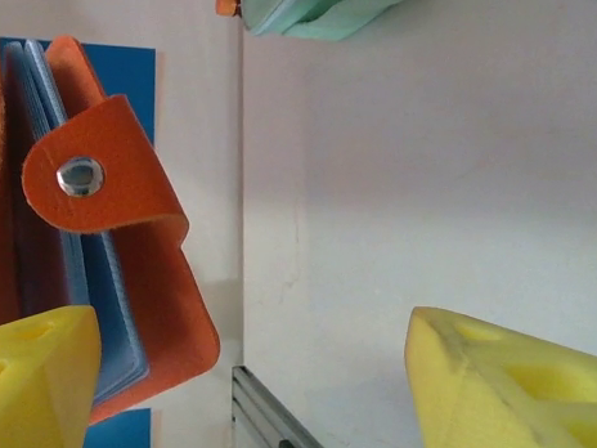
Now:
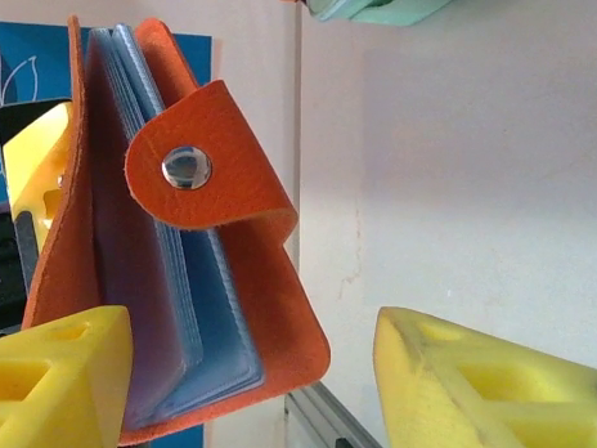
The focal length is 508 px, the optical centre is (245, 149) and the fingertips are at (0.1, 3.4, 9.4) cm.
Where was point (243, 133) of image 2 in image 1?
[137, 143]
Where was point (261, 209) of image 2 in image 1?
[151, 214]
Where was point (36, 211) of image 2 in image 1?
out of view
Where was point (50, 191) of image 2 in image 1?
out of view
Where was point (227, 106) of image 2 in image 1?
[123, 119]
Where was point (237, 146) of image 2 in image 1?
[130, 155]
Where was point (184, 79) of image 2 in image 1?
[93, 93]
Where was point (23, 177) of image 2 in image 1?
out of view
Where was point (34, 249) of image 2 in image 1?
out of view
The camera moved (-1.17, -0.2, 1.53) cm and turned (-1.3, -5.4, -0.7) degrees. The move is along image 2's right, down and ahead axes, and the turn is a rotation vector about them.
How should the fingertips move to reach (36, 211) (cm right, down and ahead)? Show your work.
Match in image 1: out of view, so can't triangulate
Depth ≈ 16.5 cm
Right of the camera = (x − centre x) × depth / focal length = (36 − 245) × 16.5 / 508 = -6.8 cm
Down from the camera = (y − centre y) × depth / focal length = (211 − 149) × 16.5 / 508 = 2.0 cm
Offset = (right, down, depth) − fingertips = (-6.8, 2.0, 16.5) − (0.1, 3.4, 9.4) = (-6.9, -1.4, 7.1) cm
Would closing now pinch that exact spot? no
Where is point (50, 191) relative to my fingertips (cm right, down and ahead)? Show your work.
Match in image 1: out of view, so can't triangulate
Depth ≈ 16.6 cm
Right of the camera = (x − centre x) × depth / focal length = (50 − 245) × 16.6 / 508 = -6.4 cm
Down from the camera = (y − centre y) × depth / focal length = (191 − 149) × 16.6 / 508 = 1.4 cm
Offset = (right, down, depth) − fingertips = (-6.4, 1.4, 16.6) − (0.1, 3.4, 9.4) = (-6.5, -2.0, 7.2) cm
Would closing now pinch that exact spot? no
